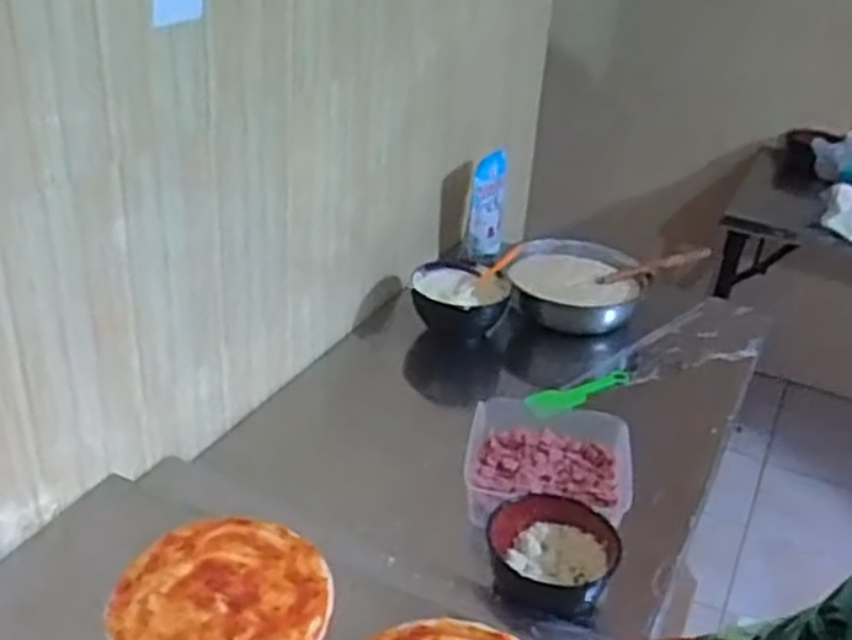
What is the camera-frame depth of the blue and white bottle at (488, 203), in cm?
171.6
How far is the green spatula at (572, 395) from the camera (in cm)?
134.2
